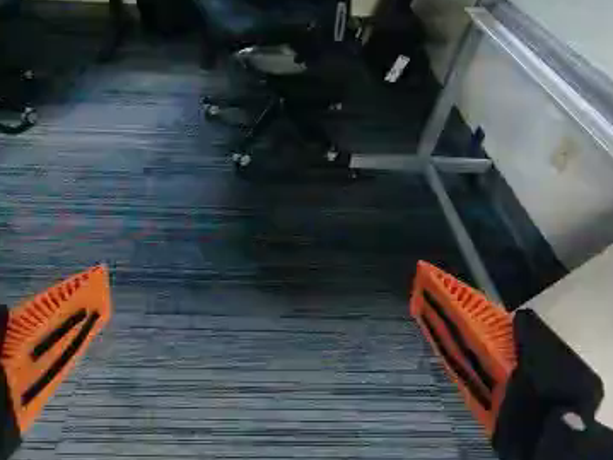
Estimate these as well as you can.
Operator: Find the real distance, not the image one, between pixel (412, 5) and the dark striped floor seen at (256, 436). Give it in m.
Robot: 2.301m
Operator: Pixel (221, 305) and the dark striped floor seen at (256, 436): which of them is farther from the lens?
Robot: pixel (221, 305)
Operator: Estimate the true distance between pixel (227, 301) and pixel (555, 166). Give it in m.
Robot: 1.062m
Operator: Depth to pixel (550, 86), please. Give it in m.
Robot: 0.856m
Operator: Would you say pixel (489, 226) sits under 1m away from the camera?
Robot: no
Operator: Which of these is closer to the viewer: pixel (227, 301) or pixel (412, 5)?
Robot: pixel (227, 301)
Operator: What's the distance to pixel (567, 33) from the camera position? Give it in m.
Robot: 0.871m
